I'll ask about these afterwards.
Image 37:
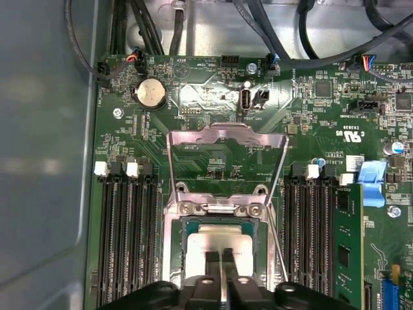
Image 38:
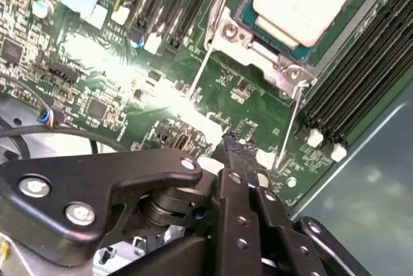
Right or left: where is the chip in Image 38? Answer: left
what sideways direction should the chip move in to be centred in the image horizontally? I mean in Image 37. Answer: left
